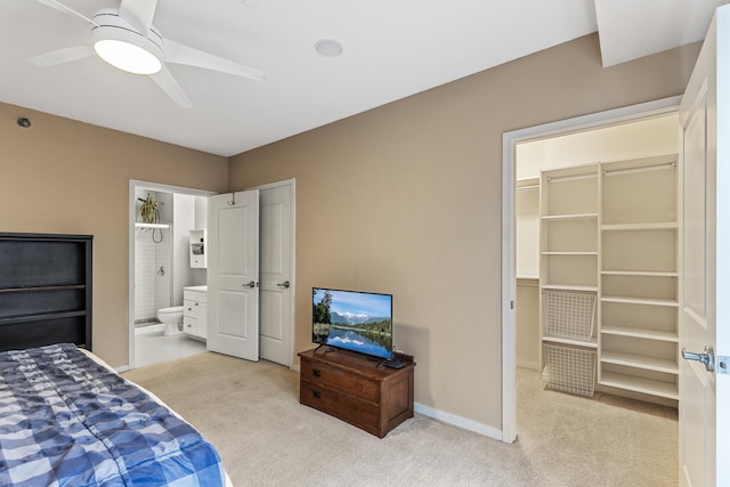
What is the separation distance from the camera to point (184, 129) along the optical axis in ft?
12.5

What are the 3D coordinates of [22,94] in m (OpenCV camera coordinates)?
(-2.83, -1.23, 2.98)

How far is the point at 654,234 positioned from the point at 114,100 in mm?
4763

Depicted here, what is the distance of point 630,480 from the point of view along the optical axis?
2029mm

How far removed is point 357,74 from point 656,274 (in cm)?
286

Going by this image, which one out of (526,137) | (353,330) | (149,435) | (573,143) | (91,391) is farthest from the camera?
(573,143)

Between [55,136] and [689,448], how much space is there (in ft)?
16.7

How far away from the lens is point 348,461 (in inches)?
88.0

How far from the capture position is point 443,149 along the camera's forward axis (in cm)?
281

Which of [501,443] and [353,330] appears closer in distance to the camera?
[501,443]

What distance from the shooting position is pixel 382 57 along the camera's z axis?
2.42 metres

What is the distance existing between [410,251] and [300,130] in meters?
1.87

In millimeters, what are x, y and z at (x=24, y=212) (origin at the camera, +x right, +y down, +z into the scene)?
(-3077, -278, 3260)

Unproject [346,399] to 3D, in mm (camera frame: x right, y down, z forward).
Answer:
(-143, 1188, 2742)

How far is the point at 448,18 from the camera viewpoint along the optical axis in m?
2.02

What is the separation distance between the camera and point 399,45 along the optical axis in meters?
2.28

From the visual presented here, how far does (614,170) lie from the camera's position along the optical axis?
3.26 m

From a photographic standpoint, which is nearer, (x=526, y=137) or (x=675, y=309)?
(x=526, y=137)

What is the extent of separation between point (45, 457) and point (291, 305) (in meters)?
2.83

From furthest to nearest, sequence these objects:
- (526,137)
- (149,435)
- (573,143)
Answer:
(573,143)
(526,137)
(149,435)

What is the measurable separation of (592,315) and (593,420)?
0.96 meters

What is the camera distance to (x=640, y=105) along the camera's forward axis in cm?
204

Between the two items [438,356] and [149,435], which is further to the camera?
[438,356]
